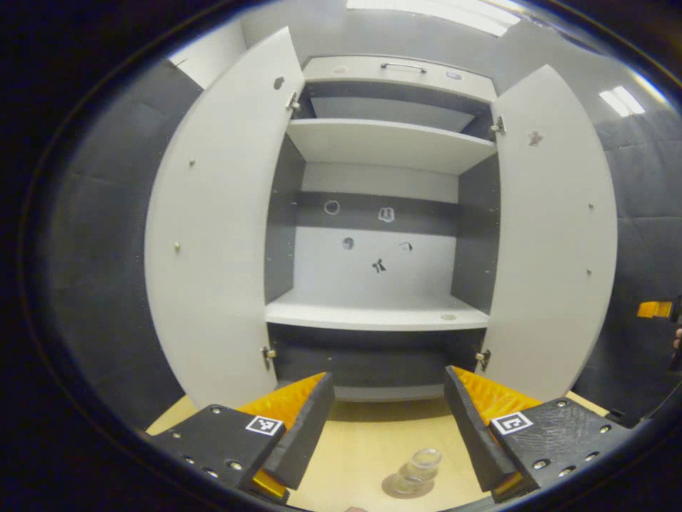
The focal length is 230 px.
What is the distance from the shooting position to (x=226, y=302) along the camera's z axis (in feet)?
0.978

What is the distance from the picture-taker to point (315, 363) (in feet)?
1.841

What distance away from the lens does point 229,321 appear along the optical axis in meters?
0.299

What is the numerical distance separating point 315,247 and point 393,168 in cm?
37.4

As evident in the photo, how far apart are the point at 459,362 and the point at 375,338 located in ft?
0.899

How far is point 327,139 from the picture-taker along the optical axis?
1.635 feet

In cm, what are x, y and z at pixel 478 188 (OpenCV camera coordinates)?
(35.4, -20.7, 49.5)

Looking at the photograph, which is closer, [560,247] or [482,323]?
[560,247]

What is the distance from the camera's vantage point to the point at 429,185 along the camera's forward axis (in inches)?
25.54

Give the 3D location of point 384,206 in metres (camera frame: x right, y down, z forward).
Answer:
(0.129, -0.172, 0.666)

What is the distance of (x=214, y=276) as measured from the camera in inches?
10.49

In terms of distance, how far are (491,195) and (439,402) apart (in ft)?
2.080

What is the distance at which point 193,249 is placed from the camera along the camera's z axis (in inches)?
8.70

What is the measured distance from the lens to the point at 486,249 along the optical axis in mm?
452

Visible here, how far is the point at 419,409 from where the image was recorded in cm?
44.2

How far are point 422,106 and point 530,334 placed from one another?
2.197ft

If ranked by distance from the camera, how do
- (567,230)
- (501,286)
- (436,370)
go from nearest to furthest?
(567,230)
(501,286)
(436,370)

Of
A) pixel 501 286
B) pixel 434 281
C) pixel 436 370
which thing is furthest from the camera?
pixel 434 281

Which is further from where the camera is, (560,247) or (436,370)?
(436,370)

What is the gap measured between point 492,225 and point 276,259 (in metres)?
0.518

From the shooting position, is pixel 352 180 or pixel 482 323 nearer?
pixel 482 323

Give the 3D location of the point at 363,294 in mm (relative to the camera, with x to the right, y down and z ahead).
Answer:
(66, 130, 673)

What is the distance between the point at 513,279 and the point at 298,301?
0.498 m
